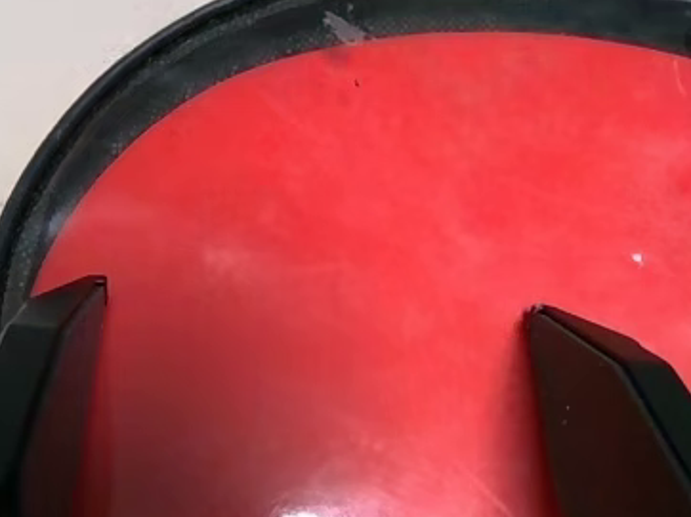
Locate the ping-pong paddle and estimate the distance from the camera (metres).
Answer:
(449,260), 0.132 metres

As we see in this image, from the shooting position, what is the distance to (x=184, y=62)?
5.62 inches

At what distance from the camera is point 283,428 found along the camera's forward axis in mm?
119

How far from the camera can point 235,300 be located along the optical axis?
0.412ft

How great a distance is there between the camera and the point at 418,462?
11.9 cm

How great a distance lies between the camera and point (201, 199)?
0.433 feet

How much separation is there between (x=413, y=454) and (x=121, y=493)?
1.81 inches

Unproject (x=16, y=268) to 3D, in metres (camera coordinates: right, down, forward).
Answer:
(-0.057, 0.002, 0.126)

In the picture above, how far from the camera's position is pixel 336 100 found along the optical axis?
0.142 m

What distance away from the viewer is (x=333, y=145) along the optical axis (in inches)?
5.44

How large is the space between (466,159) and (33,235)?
79mm

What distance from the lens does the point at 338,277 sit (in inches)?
5.08

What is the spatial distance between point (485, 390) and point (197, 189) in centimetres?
6.0

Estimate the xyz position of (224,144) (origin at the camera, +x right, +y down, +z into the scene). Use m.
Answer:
(-0.022, -0.021, 0.136)

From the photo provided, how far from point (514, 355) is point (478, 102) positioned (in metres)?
0.048
